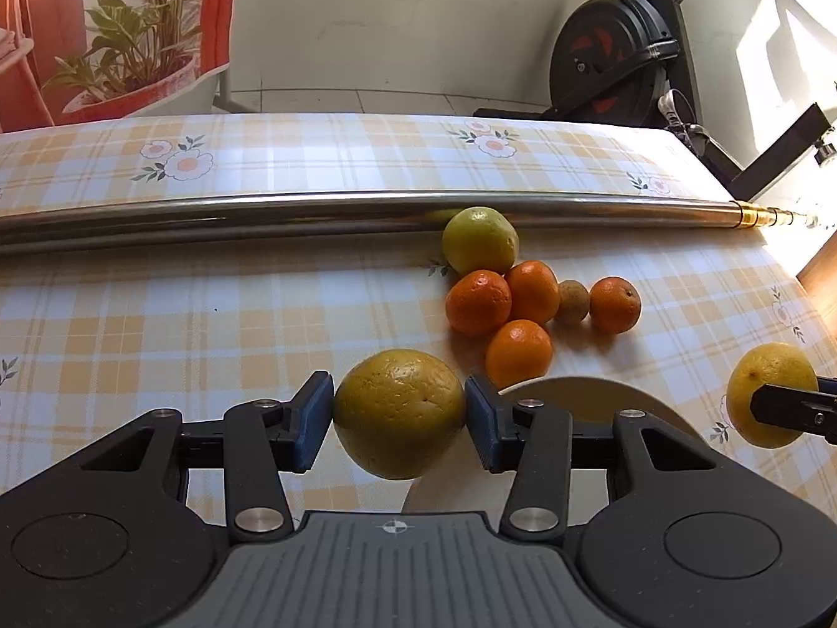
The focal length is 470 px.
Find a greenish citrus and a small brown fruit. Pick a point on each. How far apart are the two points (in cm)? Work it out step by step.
Greenish citrus: at (480, 240), depth ≈ 26.5 cm
Small brown fruit: at (573, 300), depth ≈ 27.0 cm
Difference across the image ≈ 6.9 cm
Depth difference = 27.0 − 26.5 = 0.5 cm
Total distance = √(difference across the image² + depth difference²) = √(6.9² + 0.5²) = 6.9 cm
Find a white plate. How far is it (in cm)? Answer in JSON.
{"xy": [580, 400], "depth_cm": 22.4}
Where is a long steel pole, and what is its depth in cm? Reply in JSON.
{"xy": [279, 216], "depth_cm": 27.0}
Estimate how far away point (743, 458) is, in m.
0.230
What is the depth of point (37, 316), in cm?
21.3
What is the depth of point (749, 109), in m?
0.902
